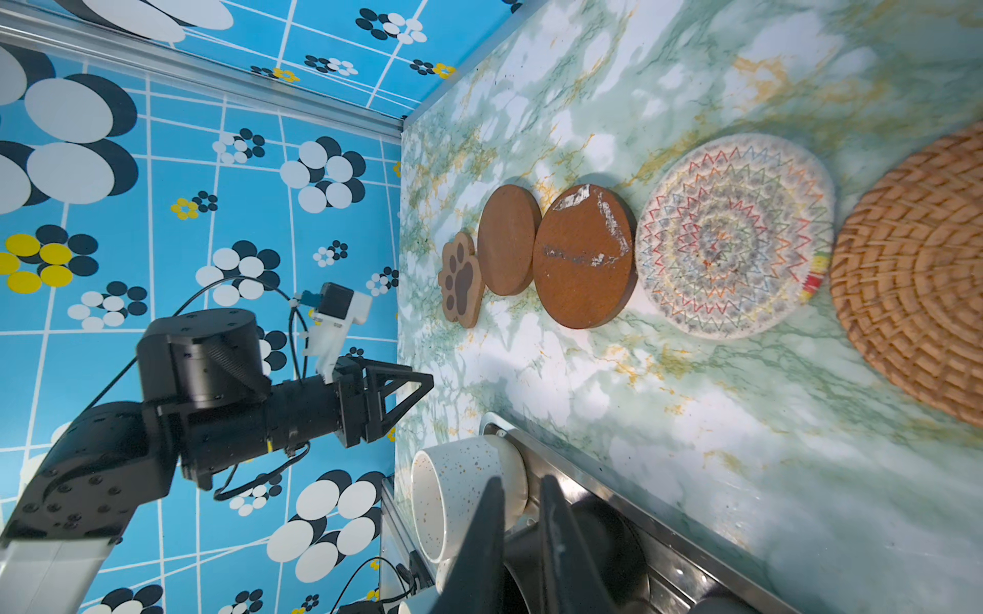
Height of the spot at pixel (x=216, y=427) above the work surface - 24.9 cm
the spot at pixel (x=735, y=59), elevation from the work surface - 0.0 cm
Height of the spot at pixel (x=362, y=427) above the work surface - 13.9 cm
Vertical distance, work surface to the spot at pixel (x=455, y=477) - 8.2 cm
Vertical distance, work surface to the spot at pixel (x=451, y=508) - 9.1 cm
